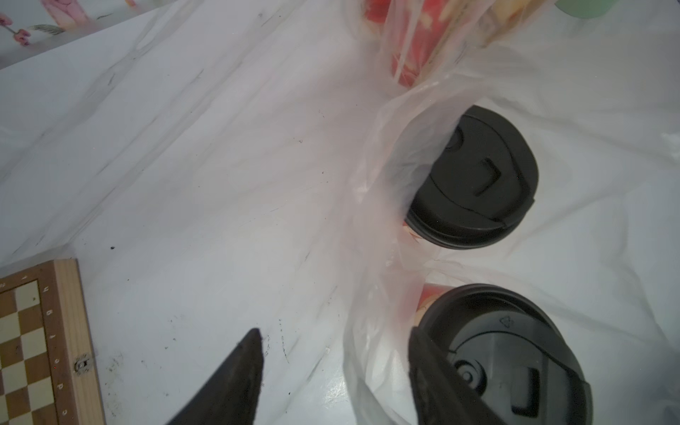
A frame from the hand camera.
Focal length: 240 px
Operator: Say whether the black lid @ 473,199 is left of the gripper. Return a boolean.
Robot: false
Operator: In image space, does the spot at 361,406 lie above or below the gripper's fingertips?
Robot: below
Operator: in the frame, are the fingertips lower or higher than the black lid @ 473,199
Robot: lower
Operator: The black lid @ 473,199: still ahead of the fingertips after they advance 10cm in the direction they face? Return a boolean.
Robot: false
